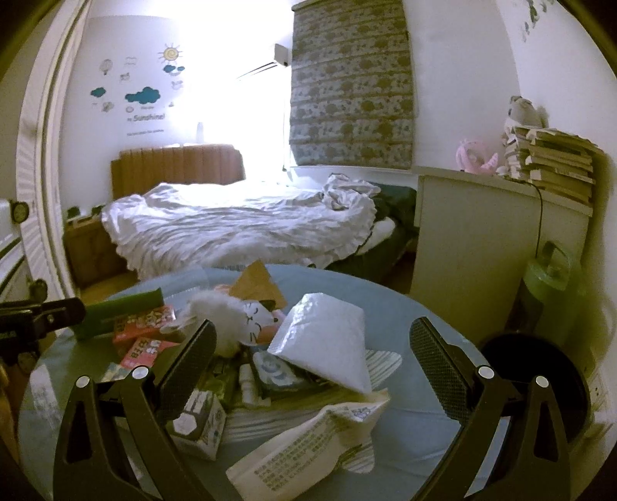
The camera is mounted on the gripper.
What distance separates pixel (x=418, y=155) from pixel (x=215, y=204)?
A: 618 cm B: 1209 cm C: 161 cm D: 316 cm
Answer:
C
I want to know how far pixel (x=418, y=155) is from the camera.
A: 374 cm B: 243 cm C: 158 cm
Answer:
C
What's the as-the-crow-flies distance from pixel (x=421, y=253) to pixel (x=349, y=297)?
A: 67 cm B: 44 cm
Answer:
B
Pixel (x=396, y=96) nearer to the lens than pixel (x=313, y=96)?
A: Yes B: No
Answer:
A
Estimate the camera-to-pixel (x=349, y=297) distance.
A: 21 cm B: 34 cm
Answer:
B
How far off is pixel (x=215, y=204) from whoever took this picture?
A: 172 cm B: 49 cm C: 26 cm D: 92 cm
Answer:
A
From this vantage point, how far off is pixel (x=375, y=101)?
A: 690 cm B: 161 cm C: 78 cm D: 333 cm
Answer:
B
